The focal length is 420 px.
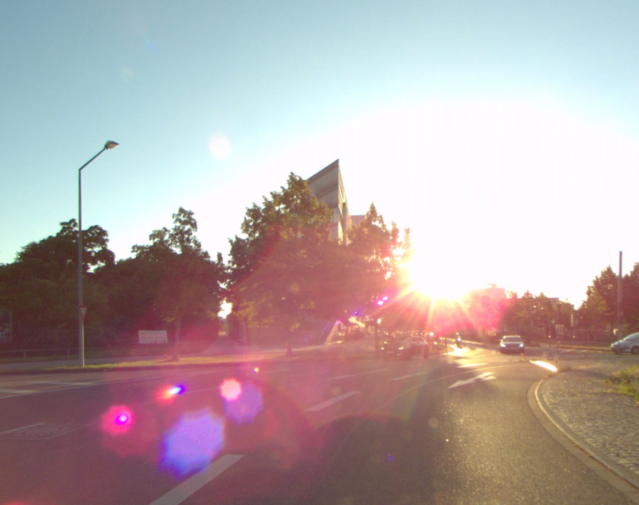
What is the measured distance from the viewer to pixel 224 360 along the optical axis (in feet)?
83.3

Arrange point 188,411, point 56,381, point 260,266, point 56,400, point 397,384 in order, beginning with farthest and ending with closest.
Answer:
point 260,266
point 56,381
point 397,384
point 56,400
point 188,411

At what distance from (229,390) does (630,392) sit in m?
10.1

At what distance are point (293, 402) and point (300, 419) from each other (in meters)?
1.84

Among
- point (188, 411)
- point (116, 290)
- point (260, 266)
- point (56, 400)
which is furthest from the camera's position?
point (116, 290)

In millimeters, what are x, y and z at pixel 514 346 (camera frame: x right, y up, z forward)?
(15861, -7608, 33182)

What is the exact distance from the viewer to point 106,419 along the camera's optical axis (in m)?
7.81

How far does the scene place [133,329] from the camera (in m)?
49.1

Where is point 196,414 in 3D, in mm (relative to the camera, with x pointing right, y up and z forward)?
(-2537, -3301, 8105)

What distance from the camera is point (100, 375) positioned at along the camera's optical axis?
57.0ft

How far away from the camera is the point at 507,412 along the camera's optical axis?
779cm

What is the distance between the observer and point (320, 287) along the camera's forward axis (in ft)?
93.2

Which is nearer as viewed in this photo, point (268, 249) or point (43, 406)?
point (43, 406)

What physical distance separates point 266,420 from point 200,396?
399 centimetres

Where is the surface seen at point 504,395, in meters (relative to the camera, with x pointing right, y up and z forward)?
(4.58, -3.52, 9.91)

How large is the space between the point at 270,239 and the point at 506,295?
44.1 metres

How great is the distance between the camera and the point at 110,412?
8483mm

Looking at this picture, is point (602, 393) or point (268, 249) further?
point (268, 249)

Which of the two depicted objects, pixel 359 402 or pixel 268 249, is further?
pixel 268 249

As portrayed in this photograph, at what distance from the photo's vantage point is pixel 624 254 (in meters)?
37.0

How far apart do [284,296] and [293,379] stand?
12062 millimetres

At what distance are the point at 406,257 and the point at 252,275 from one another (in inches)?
538

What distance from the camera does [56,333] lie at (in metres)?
30.4
